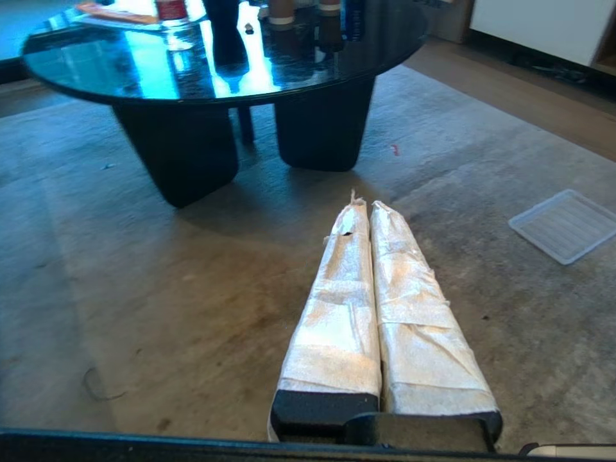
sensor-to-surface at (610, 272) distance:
0.945 m
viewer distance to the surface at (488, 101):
1.618 m
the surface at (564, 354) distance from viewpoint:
0.799 m
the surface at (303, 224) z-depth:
1.120 m
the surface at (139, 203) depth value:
1.215 m
